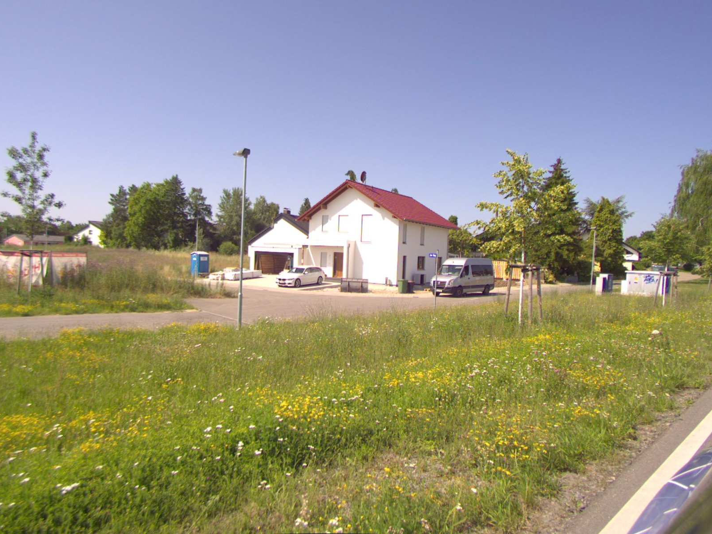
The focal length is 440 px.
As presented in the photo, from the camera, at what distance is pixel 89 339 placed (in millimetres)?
9422

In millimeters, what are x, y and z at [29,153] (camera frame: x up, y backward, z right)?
(3850, -14795, -11481)

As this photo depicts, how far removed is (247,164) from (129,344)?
5664 millimetres

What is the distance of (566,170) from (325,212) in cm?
3004

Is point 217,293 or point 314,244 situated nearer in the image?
point 217,293

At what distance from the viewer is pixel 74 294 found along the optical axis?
16.9 m

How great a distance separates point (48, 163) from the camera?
1518 centimetres

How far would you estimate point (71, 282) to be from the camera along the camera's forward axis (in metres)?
18.4

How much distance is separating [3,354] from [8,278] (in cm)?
1290

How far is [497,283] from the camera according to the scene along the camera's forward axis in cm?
4349

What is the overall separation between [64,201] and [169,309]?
5087 mm

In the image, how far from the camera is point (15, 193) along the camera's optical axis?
13.7 meters

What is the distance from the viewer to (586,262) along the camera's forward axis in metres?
55.5

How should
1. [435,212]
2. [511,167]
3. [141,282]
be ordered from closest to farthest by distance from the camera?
[511,167]
[141,282]
[435,212]

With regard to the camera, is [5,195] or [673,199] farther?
[673,199]

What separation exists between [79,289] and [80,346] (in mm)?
10782

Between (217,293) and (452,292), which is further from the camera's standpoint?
(452,292)

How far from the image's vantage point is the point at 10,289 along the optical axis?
592 inches

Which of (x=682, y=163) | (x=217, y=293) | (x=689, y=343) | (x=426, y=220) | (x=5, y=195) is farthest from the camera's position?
(x=682, y=163)

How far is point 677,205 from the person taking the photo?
5723 centimetres

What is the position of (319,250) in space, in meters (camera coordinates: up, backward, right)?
(1.43, -38.80, -3.22)

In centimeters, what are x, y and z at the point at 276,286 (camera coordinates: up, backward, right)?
(-136, -3179, -581)

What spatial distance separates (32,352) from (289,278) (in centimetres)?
2398
